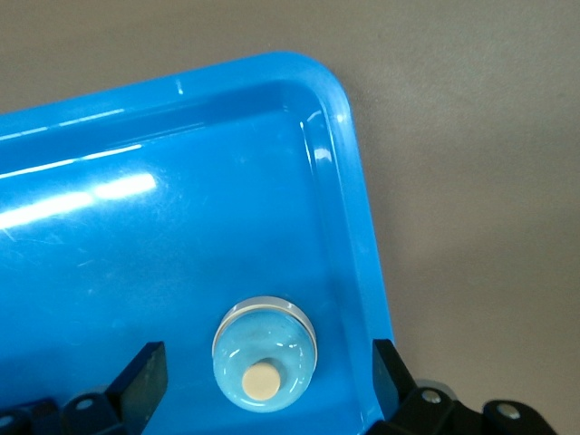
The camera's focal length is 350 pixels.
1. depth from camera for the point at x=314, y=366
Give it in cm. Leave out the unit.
20.3
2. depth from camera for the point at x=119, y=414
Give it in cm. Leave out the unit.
10.9
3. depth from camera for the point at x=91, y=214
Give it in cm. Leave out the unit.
21.5
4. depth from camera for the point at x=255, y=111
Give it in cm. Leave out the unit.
20.1
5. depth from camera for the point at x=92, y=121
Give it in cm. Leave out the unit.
18.0
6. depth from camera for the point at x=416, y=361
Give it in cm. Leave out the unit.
22.6
